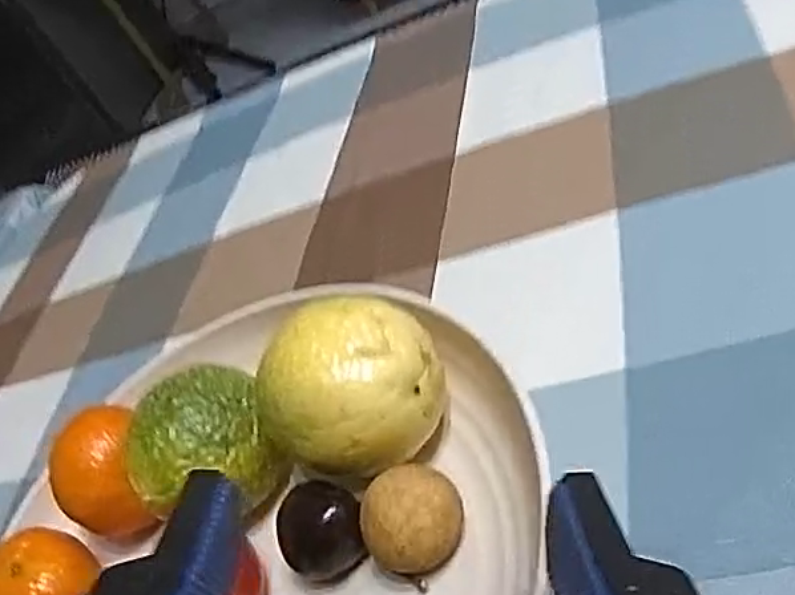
Would you say the yellow-green fruit at (350,376) is wider than 10 cm? (yes/no) Answer: No.
Any idea how wide the tan fruit at (408,508) is in cm? Answer: 2.4 cm.
